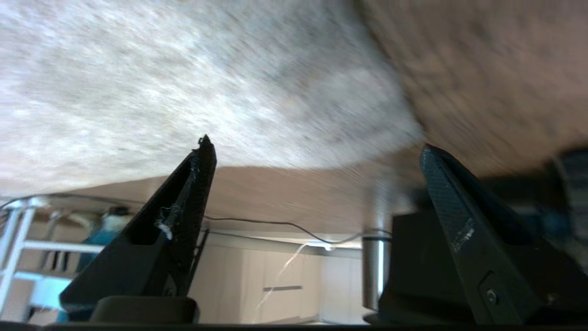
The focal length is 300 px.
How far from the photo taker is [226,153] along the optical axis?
1.261 feet

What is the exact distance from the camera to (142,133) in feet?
1.096

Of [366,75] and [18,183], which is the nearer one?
[366,75]

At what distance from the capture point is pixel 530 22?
172 millimetres

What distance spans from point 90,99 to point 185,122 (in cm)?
8.4

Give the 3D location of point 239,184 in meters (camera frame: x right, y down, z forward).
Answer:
(-0.108, 0.028, 0.580)

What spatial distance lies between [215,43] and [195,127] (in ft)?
0.460

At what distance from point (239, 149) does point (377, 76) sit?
20.3 cm

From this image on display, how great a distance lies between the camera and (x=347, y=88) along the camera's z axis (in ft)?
0.730

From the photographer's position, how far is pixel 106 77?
0.761 feet

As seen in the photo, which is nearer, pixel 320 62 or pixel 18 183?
pixel 320 62

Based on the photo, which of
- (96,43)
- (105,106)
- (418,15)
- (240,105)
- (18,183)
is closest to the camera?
(418,15)

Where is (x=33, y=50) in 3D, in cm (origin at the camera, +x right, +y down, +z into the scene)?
(-18.2, -8.4, 20.6)

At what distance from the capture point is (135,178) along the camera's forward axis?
562mm

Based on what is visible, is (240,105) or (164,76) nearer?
(164,76)

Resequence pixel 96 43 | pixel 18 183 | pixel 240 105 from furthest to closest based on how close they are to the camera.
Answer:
pixel 18 183
pixel 240 105
pixel 96 43

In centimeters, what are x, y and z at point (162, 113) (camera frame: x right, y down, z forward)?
(-12.6, -5.5, 28.3)

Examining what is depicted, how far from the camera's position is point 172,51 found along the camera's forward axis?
7.69 inches

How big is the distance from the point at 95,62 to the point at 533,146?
0.406 m

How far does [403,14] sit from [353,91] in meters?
0.069

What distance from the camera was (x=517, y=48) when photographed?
7.40 inches

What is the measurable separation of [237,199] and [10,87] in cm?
51.1

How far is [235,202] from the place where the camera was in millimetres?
779
